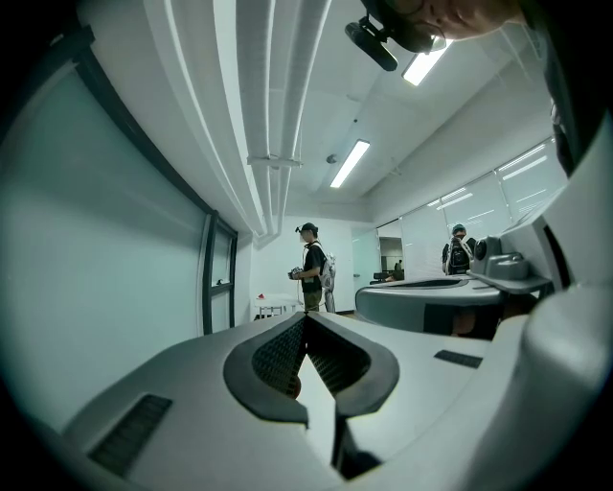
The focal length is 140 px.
Q1. Could you estimate how far point 195,323 is from the camera?
a: 0.3m
b: 0.6m
c: 1.1m
A1. c

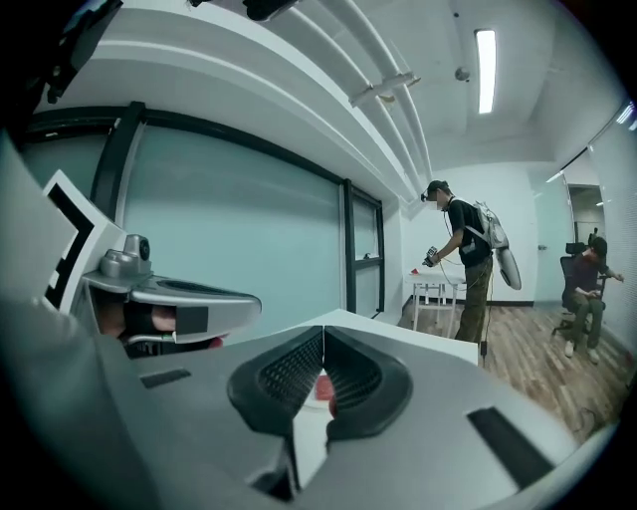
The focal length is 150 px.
Q2. Could you estimate how far point 259,189 is from the camera?
a: 0.9m
b: 1.6m
c: 2.9m
d: 5.4m
A2. a

